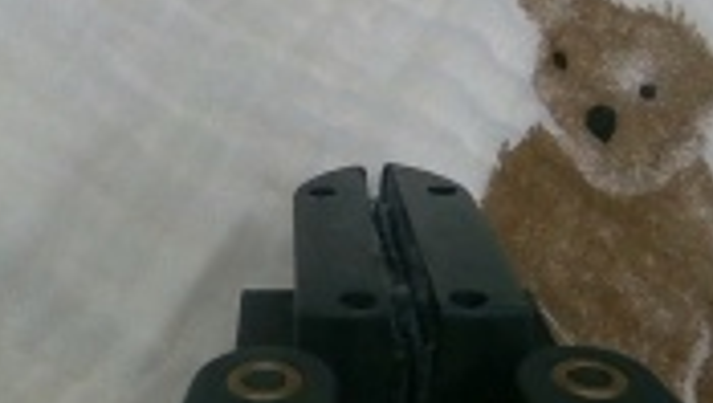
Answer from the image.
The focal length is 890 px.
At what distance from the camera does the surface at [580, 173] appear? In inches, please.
4.9

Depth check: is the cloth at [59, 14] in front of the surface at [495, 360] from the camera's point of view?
No

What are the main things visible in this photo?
Gripper, pale fabric, bear picture

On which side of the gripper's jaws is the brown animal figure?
The right side

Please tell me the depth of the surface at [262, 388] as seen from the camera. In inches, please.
2.9

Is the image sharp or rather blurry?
Rather blurry

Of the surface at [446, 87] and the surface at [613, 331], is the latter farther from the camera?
No

